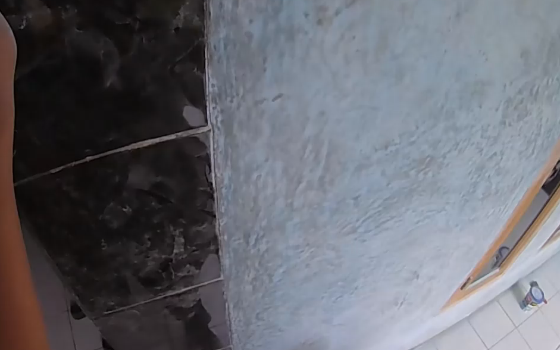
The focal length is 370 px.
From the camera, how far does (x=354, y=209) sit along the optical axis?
534mm

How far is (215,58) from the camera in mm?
292

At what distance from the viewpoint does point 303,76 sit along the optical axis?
1.122 ft

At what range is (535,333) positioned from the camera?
5.673 feet

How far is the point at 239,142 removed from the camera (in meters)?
0.36

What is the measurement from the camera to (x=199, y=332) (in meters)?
0.57

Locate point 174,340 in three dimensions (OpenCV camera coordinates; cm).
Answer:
(-18.2, 27.3, 55.5)

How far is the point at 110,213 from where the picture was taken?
344mm

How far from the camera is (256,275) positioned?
536mm

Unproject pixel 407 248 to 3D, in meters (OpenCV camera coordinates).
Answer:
(0.267, 0.147, 0.720)

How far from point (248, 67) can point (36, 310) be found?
0.868 ft

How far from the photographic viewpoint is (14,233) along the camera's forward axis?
0.672 ft

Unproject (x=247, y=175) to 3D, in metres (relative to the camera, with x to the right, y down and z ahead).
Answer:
(-0.035, 0.000, 0.396)
